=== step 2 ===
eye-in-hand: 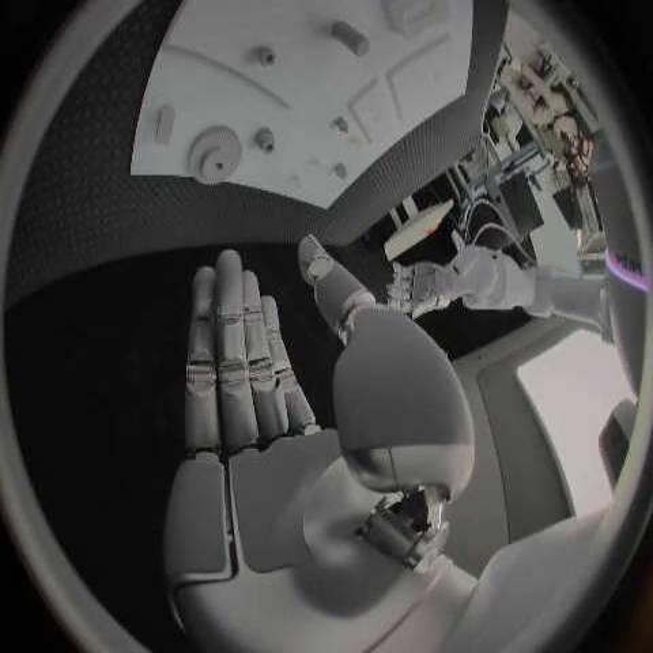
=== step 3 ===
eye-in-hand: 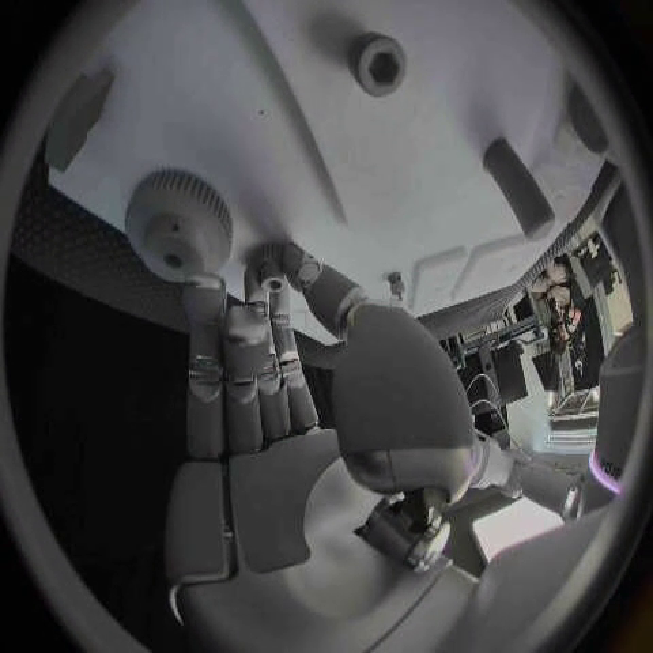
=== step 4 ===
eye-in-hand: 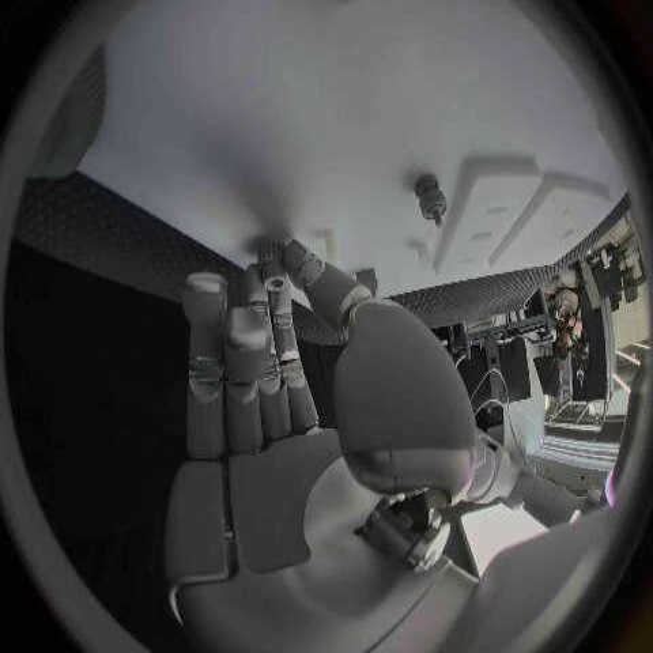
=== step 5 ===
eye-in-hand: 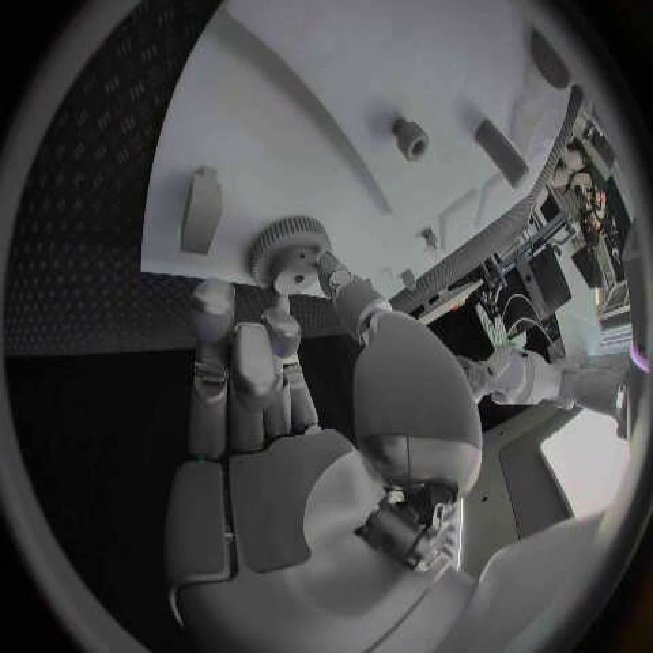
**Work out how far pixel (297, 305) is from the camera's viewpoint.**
approx. 22 cm

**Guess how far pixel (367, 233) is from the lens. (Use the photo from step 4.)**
approx. 12 cm

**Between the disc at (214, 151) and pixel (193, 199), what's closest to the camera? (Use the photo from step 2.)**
the disc at (214, 151)

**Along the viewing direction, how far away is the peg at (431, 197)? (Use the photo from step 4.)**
approx. 7 cm

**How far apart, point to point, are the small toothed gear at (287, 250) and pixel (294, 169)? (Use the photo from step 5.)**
approx. 4 cm

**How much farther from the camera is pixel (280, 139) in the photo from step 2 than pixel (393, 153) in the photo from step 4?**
12 cm

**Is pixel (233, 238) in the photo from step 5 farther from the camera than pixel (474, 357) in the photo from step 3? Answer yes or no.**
no

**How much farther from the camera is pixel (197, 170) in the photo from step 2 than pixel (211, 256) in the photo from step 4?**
3 cm

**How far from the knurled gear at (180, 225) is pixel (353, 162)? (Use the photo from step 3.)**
approx. 8 cm

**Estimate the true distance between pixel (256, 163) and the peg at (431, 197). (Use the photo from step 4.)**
approx. 8 cm

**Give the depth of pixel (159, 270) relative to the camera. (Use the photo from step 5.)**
approx. 9 cm

